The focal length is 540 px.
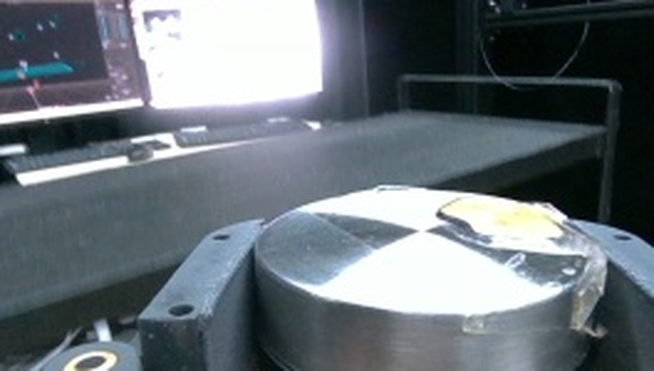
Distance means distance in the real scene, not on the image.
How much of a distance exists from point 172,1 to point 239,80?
1.216 ft

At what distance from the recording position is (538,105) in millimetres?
1467

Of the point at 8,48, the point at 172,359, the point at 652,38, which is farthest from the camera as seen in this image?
the point at 8,48

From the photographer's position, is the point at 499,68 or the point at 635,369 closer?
the point at 635,369

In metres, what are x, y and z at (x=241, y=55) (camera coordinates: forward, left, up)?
(2.189, 0.331, 0.506)

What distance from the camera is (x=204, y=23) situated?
215.4cm

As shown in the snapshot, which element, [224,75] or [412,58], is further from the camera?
[224,75]

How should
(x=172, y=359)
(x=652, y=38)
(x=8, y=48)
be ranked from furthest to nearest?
(x=8, y=48), (x=652, y=38), (x=172, y=359)

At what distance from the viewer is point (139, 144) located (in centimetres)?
198.4

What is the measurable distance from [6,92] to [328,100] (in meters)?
1.269

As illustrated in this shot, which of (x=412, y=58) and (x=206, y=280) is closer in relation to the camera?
(x=206, y=280)

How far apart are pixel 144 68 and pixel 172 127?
264 mm

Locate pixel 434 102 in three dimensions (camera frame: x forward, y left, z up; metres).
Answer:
(1.609, -0.322, 0.244)

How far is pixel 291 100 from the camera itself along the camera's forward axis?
2449 mm

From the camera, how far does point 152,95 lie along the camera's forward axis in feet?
7.165

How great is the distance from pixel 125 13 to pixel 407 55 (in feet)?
3.746

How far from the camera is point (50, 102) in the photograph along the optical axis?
1.967 meters

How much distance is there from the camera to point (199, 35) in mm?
2164

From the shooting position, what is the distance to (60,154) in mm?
1864

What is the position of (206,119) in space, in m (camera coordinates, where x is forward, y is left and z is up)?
(2.352, 0.505, 0.273)

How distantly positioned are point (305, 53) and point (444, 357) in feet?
7.217

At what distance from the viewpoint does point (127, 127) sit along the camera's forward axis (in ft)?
7.288

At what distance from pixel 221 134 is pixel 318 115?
597mm
